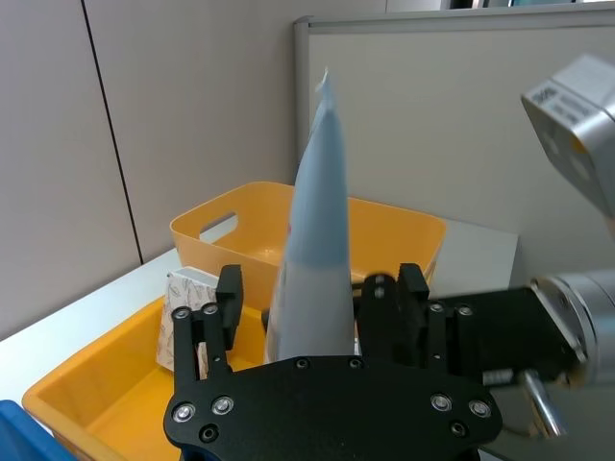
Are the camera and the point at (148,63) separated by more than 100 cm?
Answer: No
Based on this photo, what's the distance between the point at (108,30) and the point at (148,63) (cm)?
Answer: 6.2 cm
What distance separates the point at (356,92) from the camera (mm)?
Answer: 724 mm
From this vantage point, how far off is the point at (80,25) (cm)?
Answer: 41.1 cm
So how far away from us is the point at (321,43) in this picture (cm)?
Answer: 71.6 cm
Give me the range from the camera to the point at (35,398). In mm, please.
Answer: 273 mm
